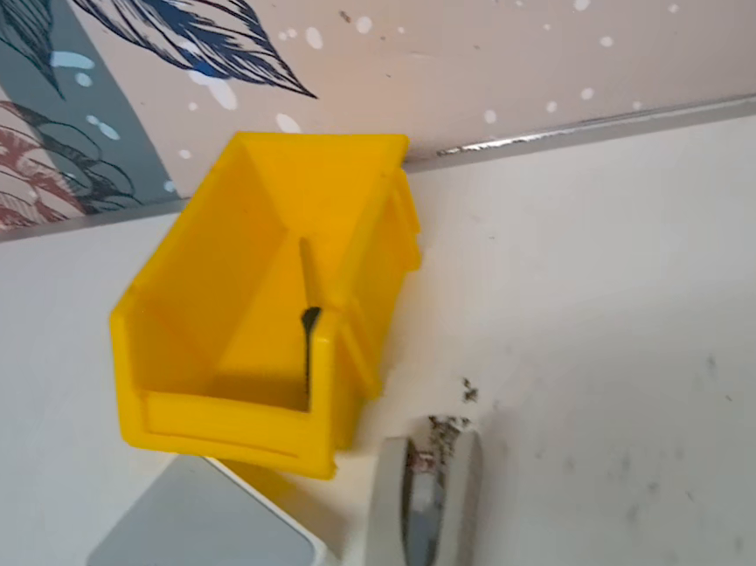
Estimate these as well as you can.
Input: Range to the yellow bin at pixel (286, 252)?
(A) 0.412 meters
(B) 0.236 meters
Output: (A)
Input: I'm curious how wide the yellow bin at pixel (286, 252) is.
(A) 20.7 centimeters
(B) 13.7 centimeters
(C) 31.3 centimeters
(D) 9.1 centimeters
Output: (B)
